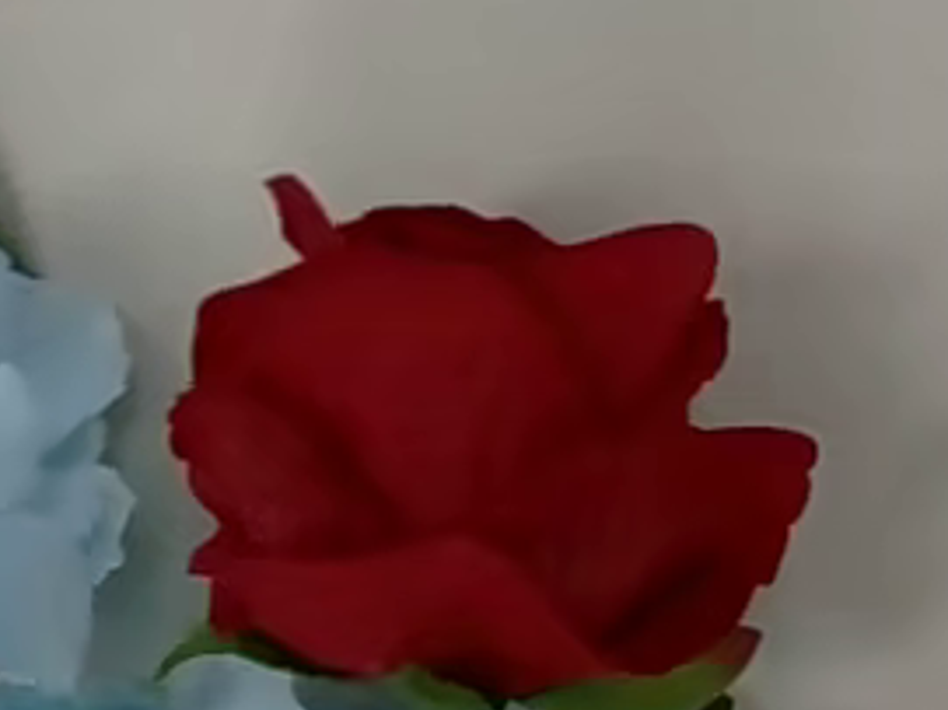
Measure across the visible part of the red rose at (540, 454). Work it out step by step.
Physical size ≈ 7.9 cm
Edge pixels: (176, 412), (805, 485)
Apparent size = sqrt((805 - 176)^2 + (485 - 412)^2) = 633 px
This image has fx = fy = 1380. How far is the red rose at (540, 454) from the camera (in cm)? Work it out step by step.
Distance = focal length * physical size / apparent size = 1380 * 7.9 / 633 = 17.2 cm
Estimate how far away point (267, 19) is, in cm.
21.9
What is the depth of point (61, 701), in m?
0.219
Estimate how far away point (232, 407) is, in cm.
15.9
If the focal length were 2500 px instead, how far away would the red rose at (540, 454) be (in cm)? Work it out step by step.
Distance = focal length * physical size / apparent size = 2500 * 7.9 / 633 = 31.2 cm
